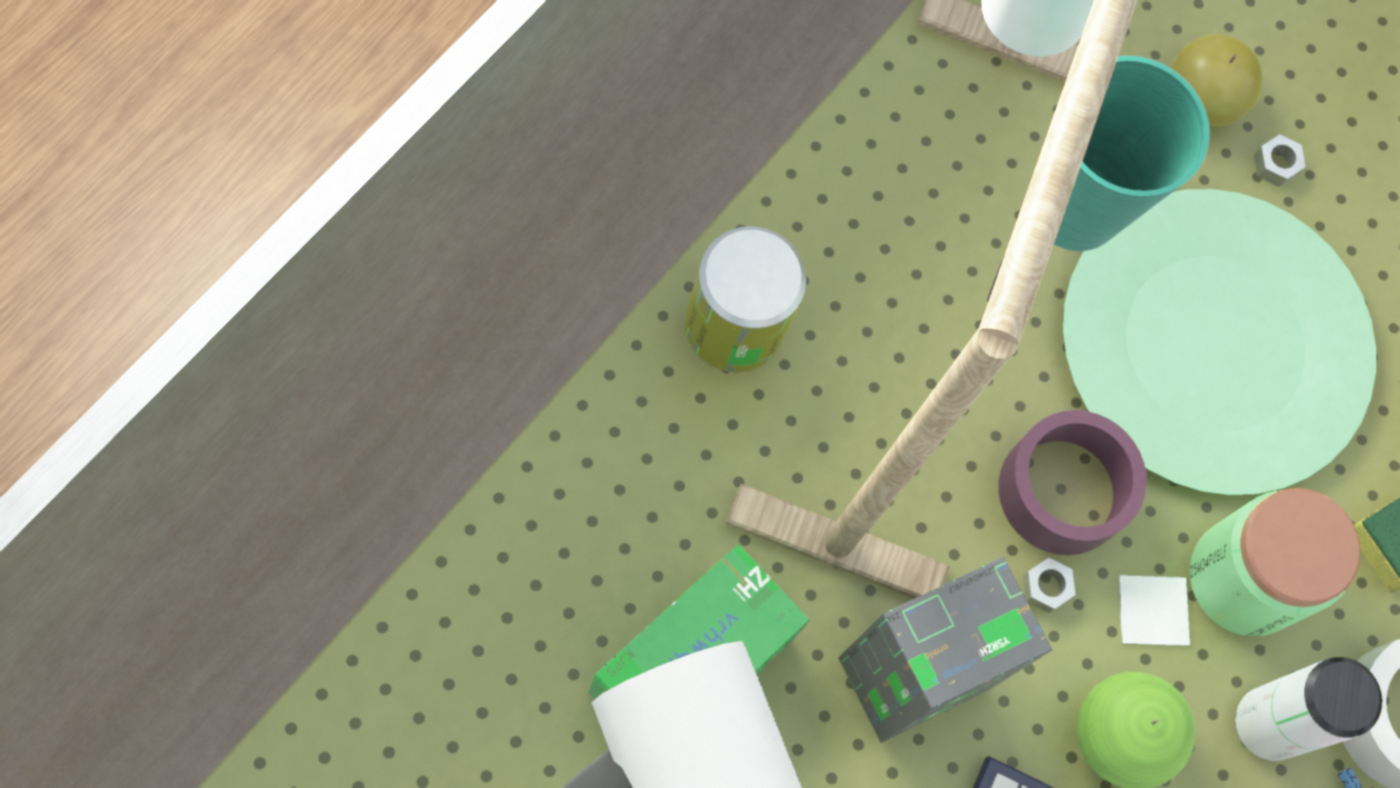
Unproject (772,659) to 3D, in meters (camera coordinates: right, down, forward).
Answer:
(0.051, 0.186, 1.414)

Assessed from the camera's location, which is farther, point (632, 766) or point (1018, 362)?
point (1018, 362)

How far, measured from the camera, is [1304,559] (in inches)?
53.83

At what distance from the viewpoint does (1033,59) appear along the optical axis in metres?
1.568

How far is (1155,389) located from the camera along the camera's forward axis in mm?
1507

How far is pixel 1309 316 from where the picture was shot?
5.036 feet

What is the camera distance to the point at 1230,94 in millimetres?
1526

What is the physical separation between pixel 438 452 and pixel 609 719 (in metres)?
1.065

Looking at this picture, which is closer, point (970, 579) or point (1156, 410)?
point (970, 579)

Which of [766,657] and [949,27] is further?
[949,27]

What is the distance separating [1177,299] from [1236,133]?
0.503ft

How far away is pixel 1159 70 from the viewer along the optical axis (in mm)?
1106

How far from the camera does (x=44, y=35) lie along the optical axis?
2.475m

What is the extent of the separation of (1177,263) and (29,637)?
87.0cm

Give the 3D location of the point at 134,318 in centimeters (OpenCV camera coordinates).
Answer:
(-66.6, -8.9, 238.3)

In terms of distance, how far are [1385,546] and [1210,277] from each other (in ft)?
0.783

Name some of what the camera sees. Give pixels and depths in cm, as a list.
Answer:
- nut (1062, 579): 144.8 cm

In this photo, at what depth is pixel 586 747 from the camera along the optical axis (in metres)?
1.388
